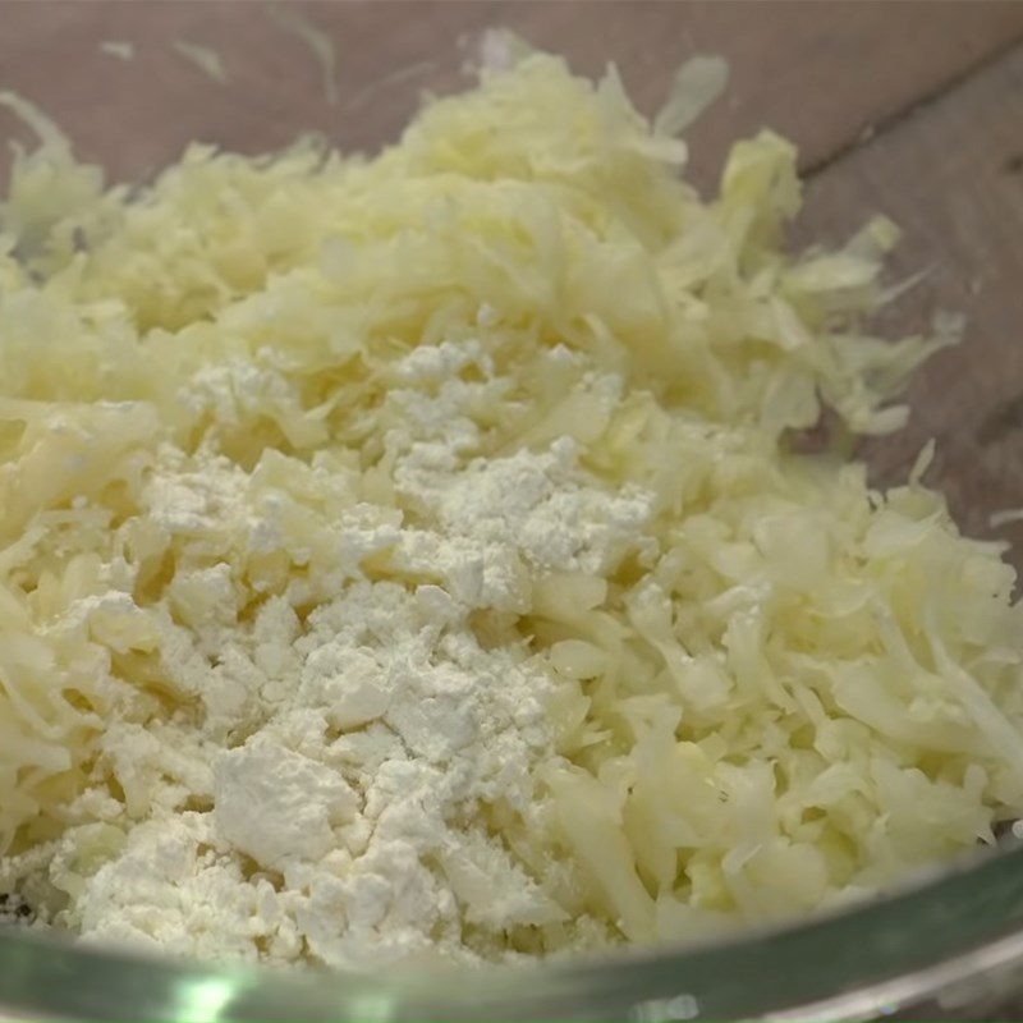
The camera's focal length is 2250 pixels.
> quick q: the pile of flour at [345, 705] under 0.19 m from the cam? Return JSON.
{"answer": false}
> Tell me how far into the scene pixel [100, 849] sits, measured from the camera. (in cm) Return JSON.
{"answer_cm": 29.6}
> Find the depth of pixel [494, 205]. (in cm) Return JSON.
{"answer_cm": 35.9}
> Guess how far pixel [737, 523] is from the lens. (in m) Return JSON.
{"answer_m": 0.341}
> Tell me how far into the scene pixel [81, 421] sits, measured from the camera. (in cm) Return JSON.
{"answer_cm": 32.4}
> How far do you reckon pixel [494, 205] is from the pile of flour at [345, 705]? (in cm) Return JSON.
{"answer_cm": 9.5}
